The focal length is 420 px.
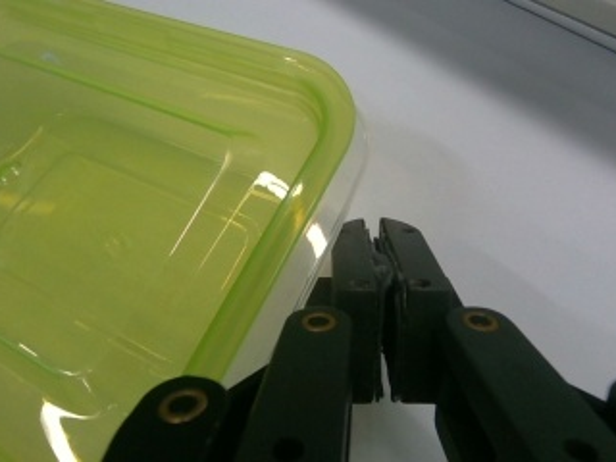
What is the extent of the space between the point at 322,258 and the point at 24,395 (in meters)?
0.09

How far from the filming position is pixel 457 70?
0.507 ft

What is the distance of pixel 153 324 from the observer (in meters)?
0.12

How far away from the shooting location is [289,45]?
0.575ft

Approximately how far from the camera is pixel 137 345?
11.6 cm

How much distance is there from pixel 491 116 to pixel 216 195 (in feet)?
0.33

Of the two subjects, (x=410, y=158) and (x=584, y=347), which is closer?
(x=584, y=347)

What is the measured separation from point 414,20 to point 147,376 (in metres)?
0.16

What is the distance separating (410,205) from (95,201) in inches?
4.42

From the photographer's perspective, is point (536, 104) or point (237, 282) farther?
point (536, 104)

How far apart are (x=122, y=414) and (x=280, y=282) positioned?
50 millimetres

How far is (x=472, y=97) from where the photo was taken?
148 mm

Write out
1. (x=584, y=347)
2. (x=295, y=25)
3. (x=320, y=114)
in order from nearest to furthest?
1. (x=584, y=347)
2. (x=320, y=114)
3. (x=295, y=25)

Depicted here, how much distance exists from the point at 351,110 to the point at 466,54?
5.2 cm

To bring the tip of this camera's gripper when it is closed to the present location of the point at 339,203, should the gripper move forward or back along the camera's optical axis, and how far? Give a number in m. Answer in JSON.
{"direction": "forward", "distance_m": 0.021}

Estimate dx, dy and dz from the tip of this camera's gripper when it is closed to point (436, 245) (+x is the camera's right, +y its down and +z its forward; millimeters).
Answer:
(23, -2, 17)

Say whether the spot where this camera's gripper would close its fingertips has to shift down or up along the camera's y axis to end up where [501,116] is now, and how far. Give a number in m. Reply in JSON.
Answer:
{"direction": "up", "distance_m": 0.047}

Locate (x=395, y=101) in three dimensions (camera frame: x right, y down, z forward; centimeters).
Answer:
(3.3, -4.8, 15.4)

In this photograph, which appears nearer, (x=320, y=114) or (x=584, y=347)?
(x=584, y=347)

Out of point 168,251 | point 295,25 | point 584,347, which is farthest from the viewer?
point 295,25

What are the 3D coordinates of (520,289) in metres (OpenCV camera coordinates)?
(0.062, 0.017, 0.118)

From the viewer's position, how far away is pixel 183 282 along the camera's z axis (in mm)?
126

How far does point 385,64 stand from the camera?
0.16 m

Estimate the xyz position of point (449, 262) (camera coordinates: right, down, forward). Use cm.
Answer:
(4.3, 1.0, 12.5)

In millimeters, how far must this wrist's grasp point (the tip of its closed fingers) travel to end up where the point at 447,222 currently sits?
35

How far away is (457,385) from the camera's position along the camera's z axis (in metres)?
0.07

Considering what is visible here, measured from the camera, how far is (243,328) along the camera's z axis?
4.41 inches
